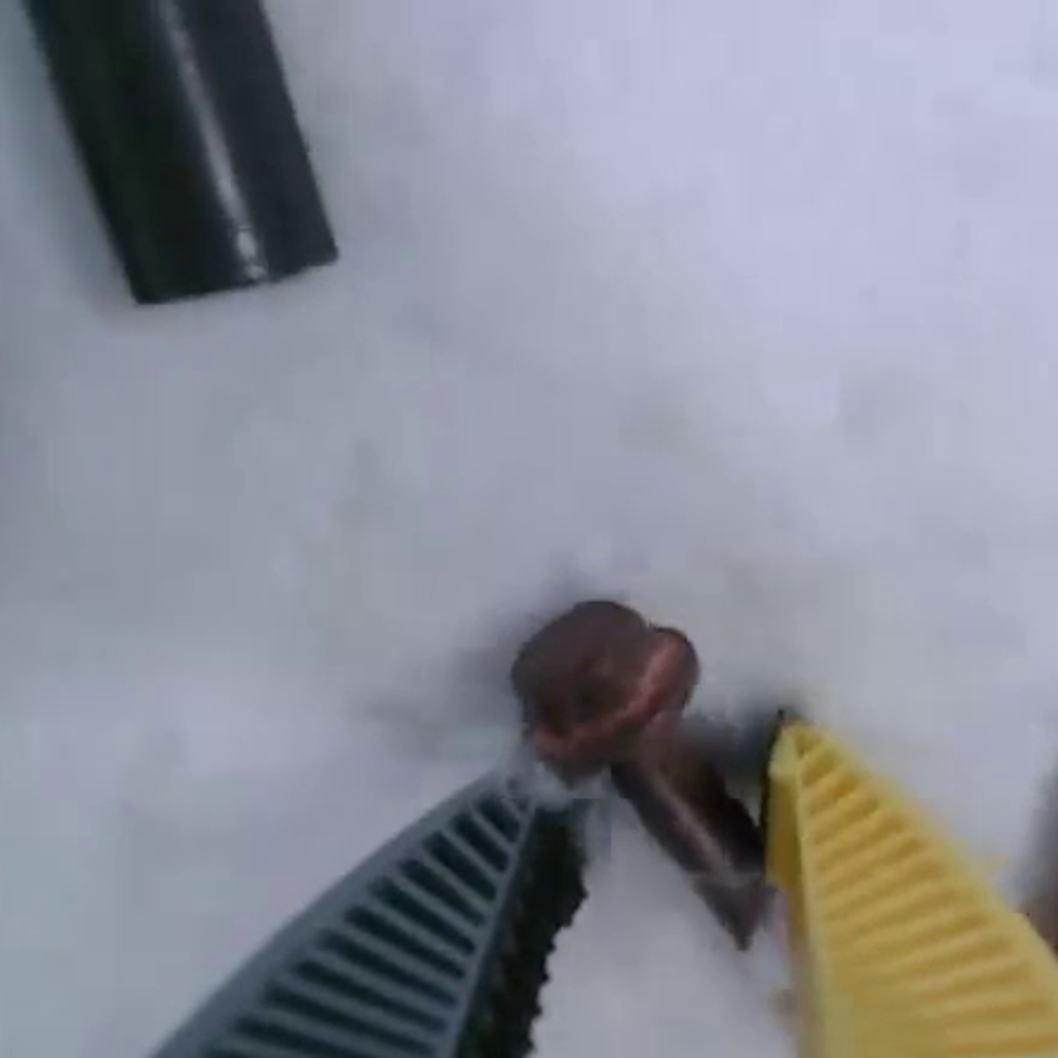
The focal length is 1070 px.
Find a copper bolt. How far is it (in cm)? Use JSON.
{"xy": [614, 690], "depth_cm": 11.1}
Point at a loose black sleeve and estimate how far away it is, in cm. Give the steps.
Position in the image: (186, 143)
Endpoints: (81, 161), (290, 98)
Size in the image = √((290 − 81)² + (161 − 98)²) = 218 px
True size ≈ 1.8 cm
Distance = focal length × true size ÷ size in the image = 1070 × 1.8 ÷ 218 = 8.8 cm
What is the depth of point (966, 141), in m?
0.110
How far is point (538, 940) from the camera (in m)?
0.103
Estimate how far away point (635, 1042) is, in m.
0.142
